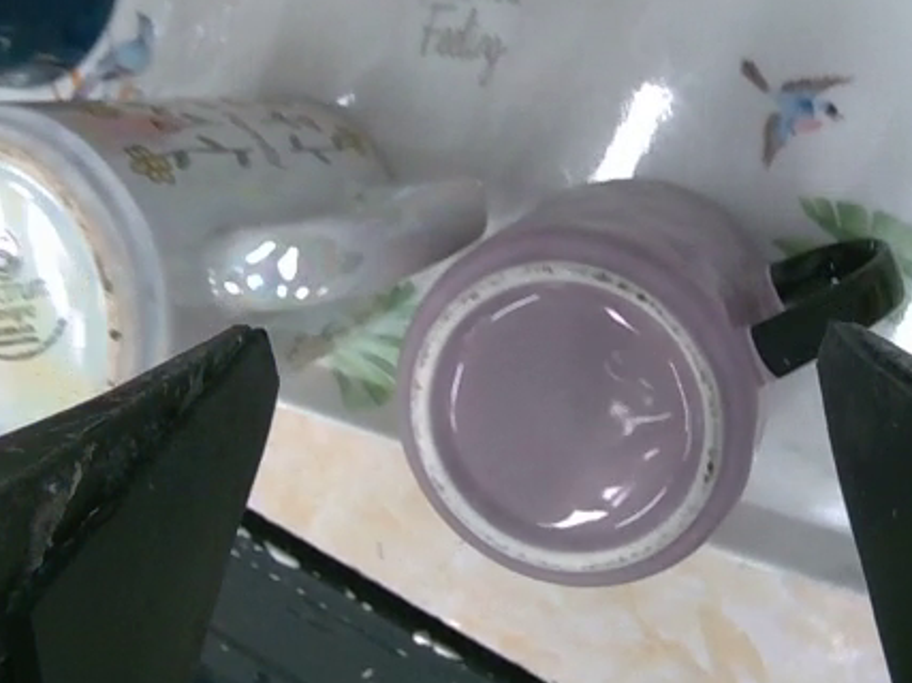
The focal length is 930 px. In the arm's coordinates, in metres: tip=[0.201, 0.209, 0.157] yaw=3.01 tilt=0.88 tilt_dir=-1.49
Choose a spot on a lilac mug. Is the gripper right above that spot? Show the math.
Lilac mug: pixel (586, 408)
Where the gripper would land: (605, 305)
Offset right in the image ≈ -0.005 m
Offset up in the image ≈ -0.023 m
Image right, in the arm's axes = (cos(yaw), sin(yaw)) = (cos(3.01), sin(3.01)) = (-0.991, 0.131)
Image up, in the arm's axes = (-sin(yaw), cos(yaw)) = (-0.131, -0.991)
Move = offset right × image right + offset up × image up = -0.005 × (-0.991, 0.131) + (-0.023) × (-0.131, -0.991) = (0.008, 0.022) m
New position = tip + move = (0.201, 0.209) + (0.008, 0.022) = (0.209, 0.231) m
Distance to move = √(0.008² + 0.022²) = 0.023 m
Lined up (within 0.02 m)? 0.023 ≥ 0.02, so no
